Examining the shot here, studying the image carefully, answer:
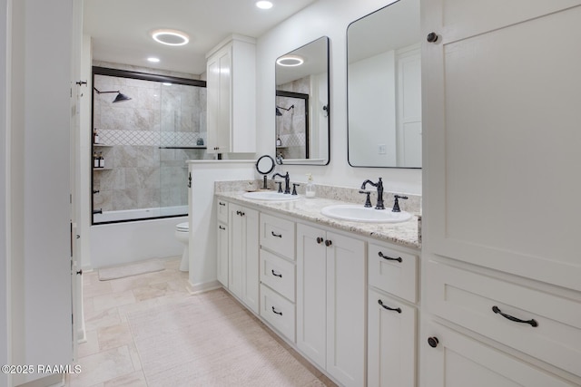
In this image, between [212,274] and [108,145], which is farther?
[108,145]

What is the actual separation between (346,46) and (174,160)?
299 cm

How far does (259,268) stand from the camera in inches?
90.0

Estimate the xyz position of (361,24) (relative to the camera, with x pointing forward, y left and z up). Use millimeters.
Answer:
(2168, -468, 1114)

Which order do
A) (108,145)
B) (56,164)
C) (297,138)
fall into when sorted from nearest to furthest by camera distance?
(56,164) → (297,138) → (108,145)

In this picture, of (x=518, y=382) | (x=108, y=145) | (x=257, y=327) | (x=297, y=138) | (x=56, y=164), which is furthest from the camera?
(x=108, y=145)

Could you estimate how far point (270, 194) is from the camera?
2.84 meters

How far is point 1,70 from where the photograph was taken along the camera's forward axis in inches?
39.1

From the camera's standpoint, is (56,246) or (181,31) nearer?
(56,246)

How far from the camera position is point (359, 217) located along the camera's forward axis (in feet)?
6.28

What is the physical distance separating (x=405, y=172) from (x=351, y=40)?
995mm

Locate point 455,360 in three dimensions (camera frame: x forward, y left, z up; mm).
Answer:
(1054, -525, -533)

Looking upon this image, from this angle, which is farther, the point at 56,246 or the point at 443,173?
the point at 56,246

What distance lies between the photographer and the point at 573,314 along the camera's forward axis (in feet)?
2.65

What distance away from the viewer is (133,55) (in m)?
4.02

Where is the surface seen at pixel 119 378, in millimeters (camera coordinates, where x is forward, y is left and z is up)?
(1753, 908, -983)

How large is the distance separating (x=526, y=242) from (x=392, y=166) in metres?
1.19

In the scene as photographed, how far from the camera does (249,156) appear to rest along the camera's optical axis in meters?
3.57

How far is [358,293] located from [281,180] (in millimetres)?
1729

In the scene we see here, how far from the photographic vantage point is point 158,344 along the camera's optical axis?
2.09 meters

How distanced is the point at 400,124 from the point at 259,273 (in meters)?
1.34

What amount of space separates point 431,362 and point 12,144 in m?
1.88

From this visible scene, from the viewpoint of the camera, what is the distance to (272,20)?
9.68ft
